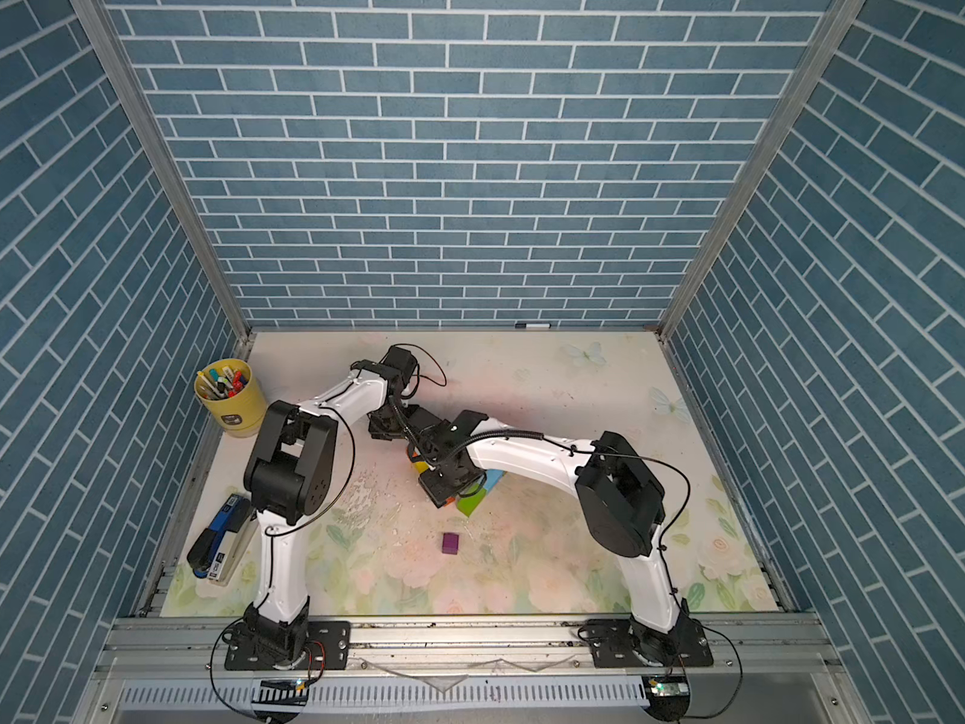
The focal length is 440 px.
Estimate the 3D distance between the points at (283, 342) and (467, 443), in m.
0.769
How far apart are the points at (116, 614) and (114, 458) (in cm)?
27.7
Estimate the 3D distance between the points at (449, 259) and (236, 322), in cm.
61.9
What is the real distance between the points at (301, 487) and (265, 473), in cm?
5.3
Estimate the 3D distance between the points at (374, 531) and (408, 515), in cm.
7.3
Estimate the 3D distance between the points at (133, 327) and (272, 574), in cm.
54.1
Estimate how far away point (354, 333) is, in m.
1.248
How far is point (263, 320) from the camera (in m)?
1.253
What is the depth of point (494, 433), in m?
0.619
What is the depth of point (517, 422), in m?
1.050
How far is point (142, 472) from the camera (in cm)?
85.5
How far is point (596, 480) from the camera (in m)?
0.509
